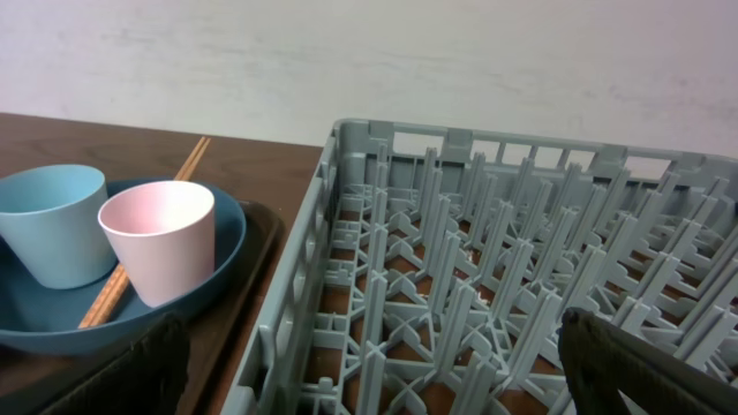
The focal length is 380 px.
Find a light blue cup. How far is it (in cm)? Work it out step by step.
Position in the image: (52, 195)
Edges: (47, 166), (64, 288)
Apparent size = sqrt((64 - 47)**2 + (288 - 166)**2) = 123 px
Physical size ~ 9.9 cm
Depth = focal length * physical size / apparent size = 380 * 9.9 / 123 = 30.6 cm
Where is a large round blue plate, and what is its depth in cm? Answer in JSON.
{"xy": [42, 311], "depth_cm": 28.6}
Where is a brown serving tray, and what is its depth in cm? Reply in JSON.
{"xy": [24, 367], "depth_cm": 25.1}
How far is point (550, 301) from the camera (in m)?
0.22
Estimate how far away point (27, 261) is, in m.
0.28
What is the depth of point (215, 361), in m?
0.27
